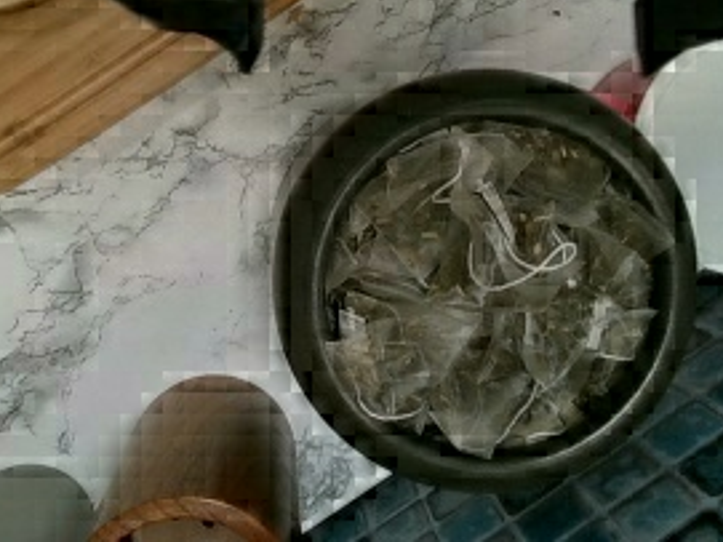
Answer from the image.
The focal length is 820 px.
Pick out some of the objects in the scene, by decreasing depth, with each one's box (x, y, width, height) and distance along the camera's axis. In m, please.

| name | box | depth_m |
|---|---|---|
| red object | [592, 61, 59, 62] | 0.392 |
| brown wooden container | [91, 376, 208, 166] | 0.339 |
| tea bag | [502, 387, 66, 62] | 0.310 |
| tea bag | [598, 310, 58, 50] | 0.310 |
| tea bag | [430, 350, 104, 109] | 0.307 |
| tea bag | [520, 294, 70, 93] | 0.304 |
| dark round bowl | [275, 69, 421, 422] | 0.301 |
| tea bag | [379, 203, 75, 80] | 0.300 |
| tea bag | [512, 131, 99, 72] | 0.298 |
| tea bag | [574, 227, 74, 80] | 0.298 |
| tea bag | [325, 336, 105, 86] | 0.296 |
| tea bag | [598, 195, 77, 69] | 0.294 |
| tea bag | [387, 133, 77, 81] | 0.291 |
| tea bag | [403, 299, 83, 83] | 0.291 |
| tea bag | [472, 133, 62, 59] | 0.288 |

